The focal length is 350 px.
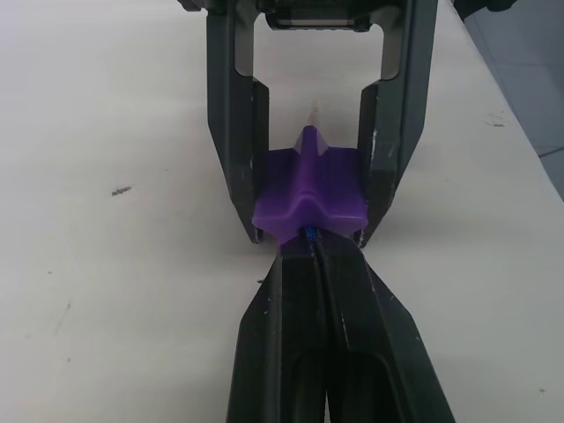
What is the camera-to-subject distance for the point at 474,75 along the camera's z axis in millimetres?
164

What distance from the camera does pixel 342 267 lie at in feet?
0.244

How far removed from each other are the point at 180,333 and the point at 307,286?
50 millimetres

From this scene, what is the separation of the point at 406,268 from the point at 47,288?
0.372 feet

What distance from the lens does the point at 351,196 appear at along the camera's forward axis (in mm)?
96

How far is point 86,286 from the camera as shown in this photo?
109mm

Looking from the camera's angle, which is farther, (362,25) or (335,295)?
(362,25)

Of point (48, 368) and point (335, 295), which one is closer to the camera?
point (335, 295)

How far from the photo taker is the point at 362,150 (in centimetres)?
9.9

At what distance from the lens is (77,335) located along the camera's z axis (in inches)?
3.92

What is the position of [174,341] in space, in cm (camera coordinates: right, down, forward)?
(-3.0, 3.7, 9.7)

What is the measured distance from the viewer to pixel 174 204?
12.6cm

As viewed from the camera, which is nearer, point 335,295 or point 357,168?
point 335,295

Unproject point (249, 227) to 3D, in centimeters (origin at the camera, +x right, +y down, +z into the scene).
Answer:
(-1.0, 0.5, 10.4)

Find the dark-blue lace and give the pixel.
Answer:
(311, 233)

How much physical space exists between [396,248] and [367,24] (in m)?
0.067

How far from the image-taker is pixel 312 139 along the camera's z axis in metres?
0.104
